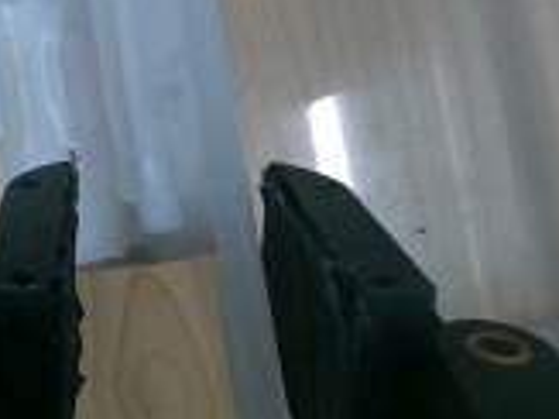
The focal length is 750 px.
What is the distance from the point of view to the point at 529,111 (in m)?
0.19

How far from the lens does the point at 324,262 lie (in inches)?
3.28

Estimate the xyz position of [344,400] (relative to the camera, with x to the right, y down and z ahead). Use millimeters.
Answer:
(6, 19, 79)

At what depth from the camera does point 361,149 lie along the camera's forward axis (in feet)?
0.60

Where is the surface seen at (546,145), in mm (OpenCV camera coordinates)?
(60, -15, 191)

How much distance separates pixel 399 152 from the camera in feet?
0.61

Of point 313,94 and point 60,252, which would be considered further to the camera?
point 313,94

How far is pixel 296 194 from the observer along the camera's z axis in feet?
0.32

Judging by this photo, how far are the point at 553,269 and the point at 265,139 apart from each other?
72mm

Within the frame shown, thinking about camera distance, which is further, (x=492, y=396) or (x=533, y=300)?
(x=533, y=300)

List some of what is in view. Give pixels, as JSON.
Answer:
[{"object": "white latch", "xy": [29, 60]}]

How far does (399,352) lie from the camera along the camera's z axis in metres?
0.08

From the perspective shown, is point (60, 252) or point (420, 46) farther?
point (420, 46)

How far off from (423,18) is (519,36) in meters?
0.02

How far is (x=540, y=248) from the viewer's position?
189mm

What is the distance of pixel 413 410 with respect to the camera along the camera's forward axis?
0.250 feet

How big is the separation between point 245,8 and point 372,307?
0.12 meters

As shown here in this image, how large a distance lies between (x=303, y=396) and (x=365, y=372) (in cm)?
1.5
